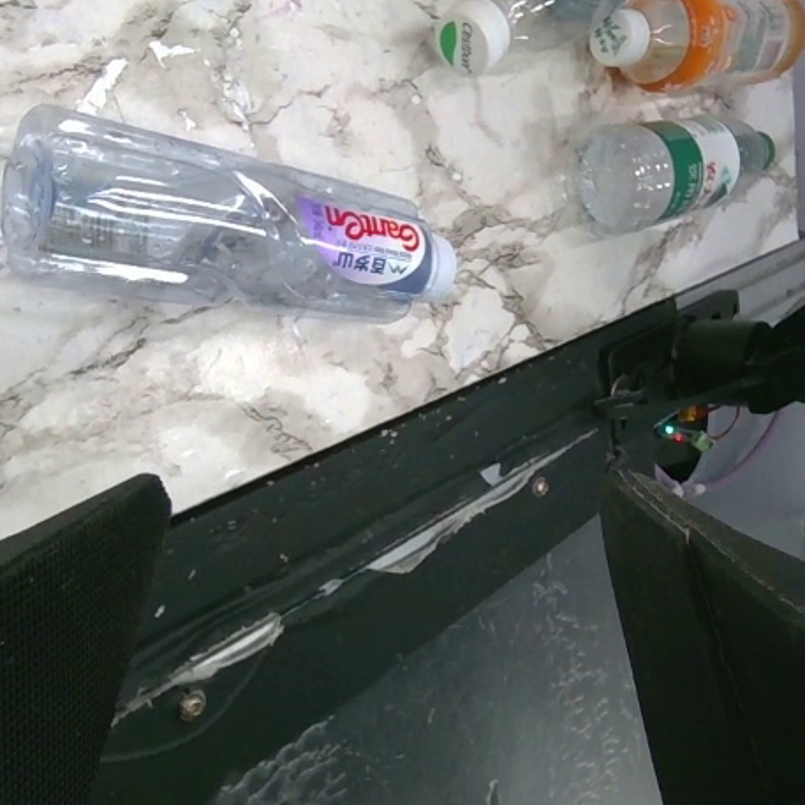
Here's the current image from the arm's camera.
Which direction on screen, down or up, brings the orange bottle at 700,34 to the white-capped bottle at 150,215? down
As pictured, is the white-capped bottle at 150,215 to the right or the left of the gripper fingers? left
In the wrist camera image, does the orange bottle at 700,34 need to be moved right or left to be at the white-capped bottle at 150,215? left
With the white-capped bottle at 150,215 as the destination, does the orange bottle at 700,34 travel closer to the camera or farther from the camera? closer
